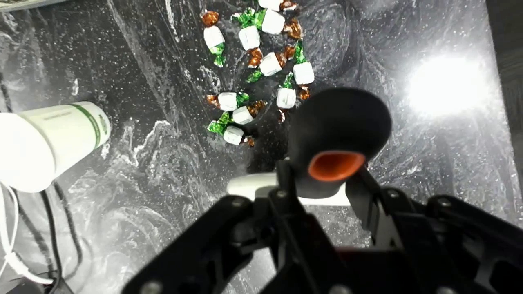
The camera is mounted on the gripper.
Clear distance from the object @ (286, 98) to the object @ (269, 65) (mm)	18 millimetres
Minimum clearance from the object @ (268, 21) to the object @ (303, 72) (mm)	26 millimetres
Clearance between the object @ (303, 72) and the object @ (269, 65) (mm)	14 millimetres
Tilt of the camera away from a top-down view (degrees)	25 deg
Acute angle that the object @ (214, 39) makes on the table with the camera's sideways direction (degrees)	73 deg
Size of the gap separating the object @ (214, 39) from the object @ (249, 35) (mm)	16 millimetres
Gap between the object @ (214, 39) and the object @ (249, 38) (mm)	17 millimetres
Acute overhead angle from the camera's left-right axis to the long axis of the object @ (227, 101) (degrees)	1 deg
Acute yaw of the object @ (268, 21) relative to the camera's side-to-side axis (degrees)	13 deg
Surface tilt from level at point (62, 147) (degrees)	79 deg
